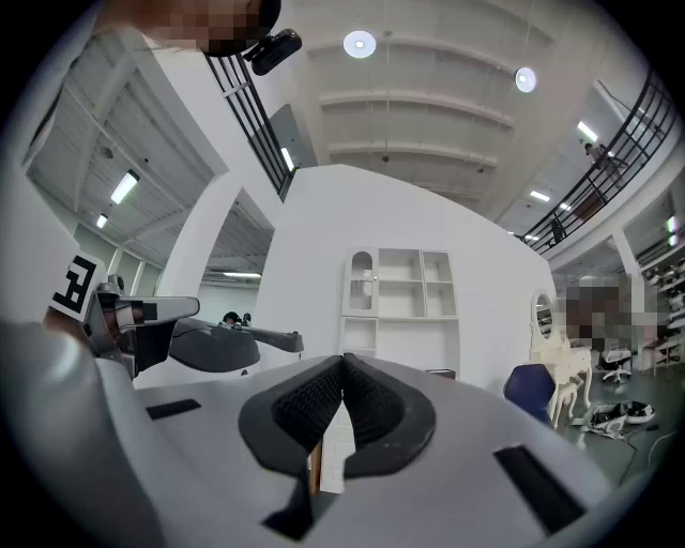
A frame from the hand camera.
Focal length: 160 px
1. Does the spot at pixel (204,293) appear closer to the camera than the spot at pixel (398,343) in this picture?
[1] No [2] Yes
[1] No
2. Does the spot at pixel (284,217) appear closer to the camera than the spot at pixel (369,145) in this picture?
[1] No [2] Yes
[2] Yes
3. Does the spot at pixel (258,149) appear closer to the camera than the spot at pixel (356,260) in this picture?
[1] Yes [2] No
[2] No
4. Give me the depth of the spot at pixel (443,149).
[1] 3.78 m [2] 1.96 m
[1] 3.78 m
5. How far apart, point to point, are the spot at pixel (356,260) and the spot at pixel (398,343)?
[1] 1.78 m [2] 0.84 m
[2] 0.84 m
